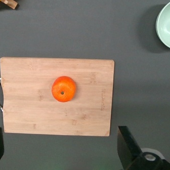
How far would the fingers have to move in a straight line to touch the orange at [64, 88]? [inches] 14.0
